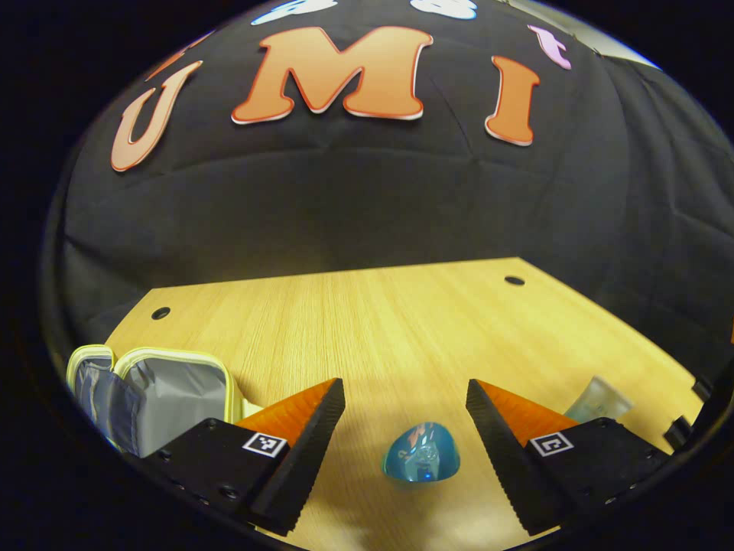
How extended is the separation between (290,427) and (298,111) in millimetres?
544

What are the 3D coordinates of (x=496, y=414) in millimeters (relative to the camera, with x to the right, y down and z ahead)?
(60, 78, 89)

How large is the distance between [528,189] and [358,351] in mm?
592

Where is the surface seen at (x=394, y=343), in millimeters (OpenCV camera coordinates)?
(39, 115, 346)

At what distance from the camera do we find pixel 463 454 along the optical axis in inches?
6.71

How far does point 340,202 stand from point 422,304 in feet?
0.956

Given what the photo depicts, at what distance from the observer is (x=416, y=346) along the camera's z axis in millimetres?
338

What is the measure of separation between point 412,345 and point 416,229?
1.015 ft

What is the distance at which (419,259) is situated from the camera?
56.7 cm

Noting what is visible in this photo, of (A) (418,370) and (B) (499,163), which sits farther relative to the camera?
(B) (499,163)

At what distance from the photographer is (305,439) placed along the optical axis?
0.259 feet

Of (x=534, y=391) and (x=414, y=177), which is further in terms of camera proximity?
(x=414, y=177)

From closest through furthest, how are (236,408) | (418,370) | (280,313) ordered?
(236,408), (418,370), (280,313)

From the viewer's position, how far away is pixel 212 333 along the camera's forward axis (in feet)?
1.209

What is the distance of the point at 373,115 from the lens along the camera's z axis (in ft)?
1.280

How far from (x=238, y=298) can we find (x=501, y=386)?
20.26 inches

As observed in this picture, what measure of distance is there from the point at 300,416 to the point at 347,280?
1.463ft

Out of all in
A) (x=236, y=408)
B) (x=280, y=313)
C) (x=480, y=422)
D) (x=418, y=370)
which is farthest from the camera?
(x=280, y=313)

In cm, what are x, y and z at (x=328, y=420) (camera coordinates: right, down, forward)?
(-2.4, 8.8, 11.0)

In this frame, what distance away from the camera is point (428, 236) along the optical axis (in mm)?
546

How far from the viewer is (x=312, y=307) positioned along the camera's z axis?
0.445 m

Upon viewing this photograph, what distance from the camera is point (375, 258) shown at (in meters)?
0.568

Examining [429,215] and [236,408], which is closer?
[236,408]
